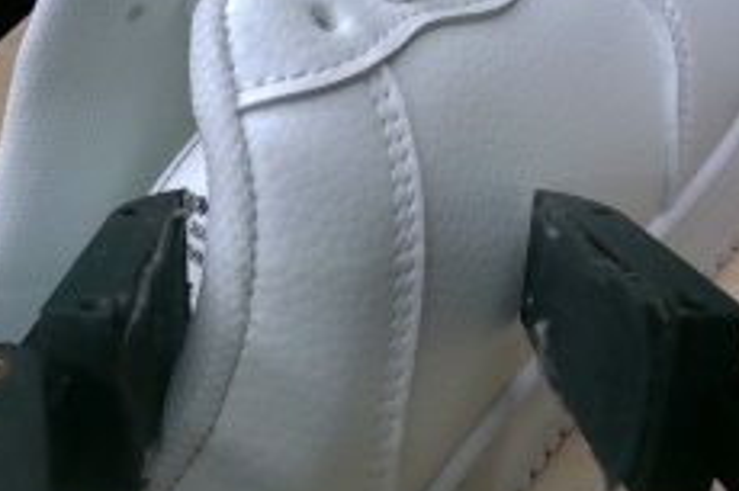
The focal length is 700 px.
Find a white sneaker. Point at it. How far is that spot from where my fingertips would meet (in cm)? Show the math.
Where the fingertips would meet: pixel (353, 236), depth ≈ 11.2 cm
White sneaker: pixel (512, 30), depth ≈ 11.0 cm
Ahead = object depth − fingertip depth = 11.0 − 11.2 = -0.2 cm
Right of the fingertips ≈ 2.5 cm
Down from the fingertips ≈ -3.3 cm
Straight-line distance = √(ahead² + right² + down²) = √((-0.2)² + 2.5² + (-3.3)²) = 4.1 cm
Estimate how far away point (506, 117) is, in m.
0.10
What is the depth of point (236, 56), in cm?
8.6
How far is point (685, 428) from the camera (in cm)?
6.7
